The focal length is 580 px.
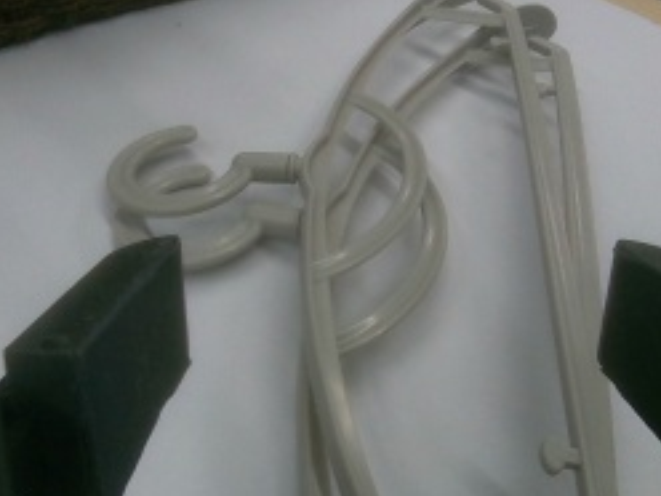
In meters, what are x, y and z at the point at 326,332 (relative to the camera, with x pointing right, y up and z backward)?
(-0.001, -0.027, -0.187)

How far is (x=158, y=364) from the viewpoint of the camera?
0.09 metres

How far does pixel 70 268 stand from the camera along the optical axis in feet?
0.74

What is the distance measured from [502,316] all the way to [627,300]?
0.448 ft

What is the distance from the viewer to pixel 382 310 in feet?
0.67

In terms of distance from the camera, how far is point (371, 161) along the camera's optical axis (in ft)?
0.85

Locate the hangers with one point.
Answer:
[417,241]

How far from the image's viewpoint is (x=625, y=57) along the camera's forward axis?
0.36 metres

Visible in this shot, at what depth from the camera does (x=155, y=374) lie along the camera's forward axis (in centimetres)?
8.4

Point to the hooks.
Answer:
[182, 193]

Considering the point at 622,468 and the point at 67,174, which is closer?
the point at 622,468

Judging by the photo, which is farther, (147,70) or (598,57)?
(598,57)

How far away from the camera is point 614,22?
1.298 ft

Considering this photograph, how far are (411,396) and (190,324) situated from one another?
0.08 metres

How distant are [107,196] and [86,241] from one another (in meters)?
0.03

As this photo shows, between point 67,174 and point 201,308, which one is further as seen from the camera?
point 67,174

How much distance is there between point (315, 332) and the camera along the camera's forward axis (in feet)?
0.61

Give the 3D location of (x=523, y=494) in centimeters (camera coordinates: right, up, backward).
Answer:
(6.0, -7.6, -18.1)

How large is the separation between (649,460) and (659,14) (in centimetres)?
39.6
